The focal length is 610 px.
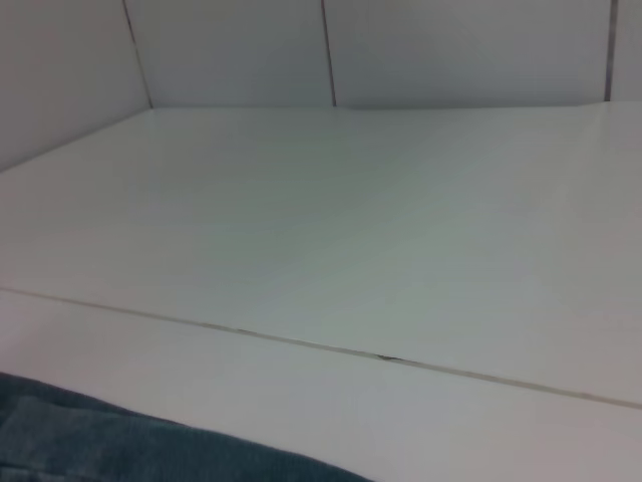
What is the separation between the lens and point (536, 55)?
0.818 meters

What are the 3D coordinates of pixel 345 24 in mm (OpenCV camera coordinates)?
(26, -322, 902)

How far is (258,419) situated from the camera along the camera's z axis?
0.351 metres

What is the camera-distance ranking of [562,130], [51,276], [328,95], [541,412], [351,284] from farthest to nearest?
[328,95]
[562,130]
[51,276]
[351,284]
[541,412]

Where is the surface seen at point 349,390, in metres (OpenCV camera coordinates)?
(0.013, 0.088, 0.362)

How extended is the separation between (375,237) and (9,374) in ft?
0.999

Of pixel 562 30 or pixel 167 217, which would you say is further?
pixel 562 30

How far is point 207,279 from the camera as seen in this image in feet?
1.705

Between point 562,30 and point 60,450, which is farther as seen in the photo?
point 562,30

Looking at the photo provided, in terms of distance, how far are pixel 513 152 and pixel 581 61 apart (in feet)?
0.674

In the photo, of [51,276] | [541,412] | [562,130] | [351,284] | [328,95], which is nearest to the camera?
[541,412]

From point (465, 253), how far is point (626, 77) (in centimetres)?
46.3

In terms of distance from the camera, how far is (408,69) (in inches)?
35.29

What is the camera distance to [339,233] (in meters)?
0.567

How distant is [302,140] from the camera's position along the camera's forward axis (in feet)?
2.798

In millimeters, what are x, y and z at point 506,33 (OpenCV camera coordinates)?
(238, -279, 819)

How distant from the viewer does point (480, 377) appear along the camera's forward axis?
0.358 meters

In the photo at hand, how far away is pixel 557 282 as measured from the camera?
440mm

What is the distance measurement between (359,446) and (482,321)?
0.134 meters

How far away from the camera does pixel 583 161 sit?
64.7 cm

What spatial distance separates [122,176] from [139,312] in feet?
1.276

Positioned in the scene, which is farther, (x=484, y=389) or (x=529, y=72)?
(x=529, y=72)

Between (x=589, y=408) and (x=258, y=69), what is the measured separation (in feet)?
2.677
